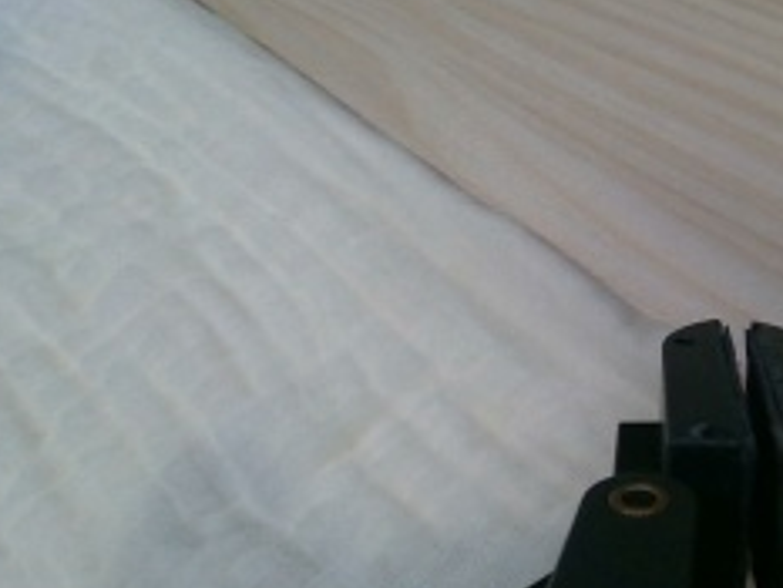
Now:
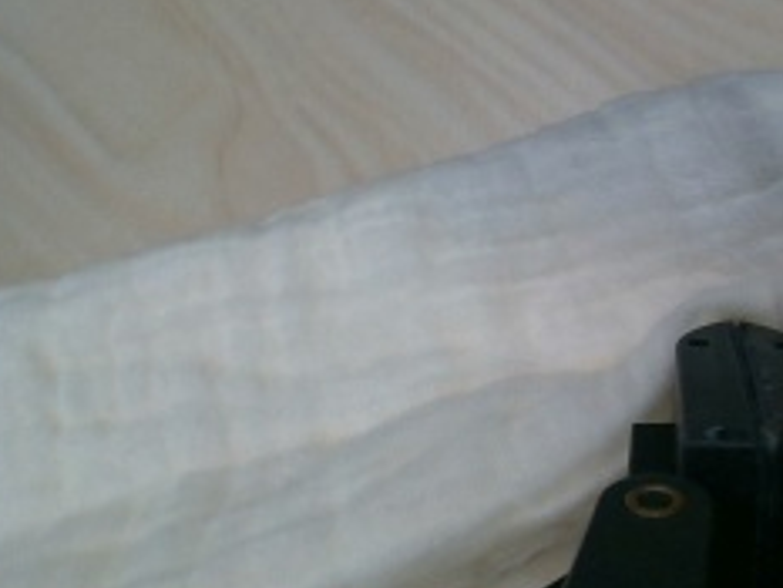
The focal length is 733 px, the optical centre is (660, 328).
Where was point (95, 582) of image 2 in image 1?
out of view
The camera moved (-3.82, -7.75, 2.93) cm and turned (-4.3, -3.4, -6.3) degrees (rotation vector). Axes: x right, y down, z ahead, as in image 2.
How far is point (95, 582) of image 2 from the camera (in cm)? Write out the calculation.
In image 1: out of view, so can't triangulate
Depth ≈ 9.5 cm
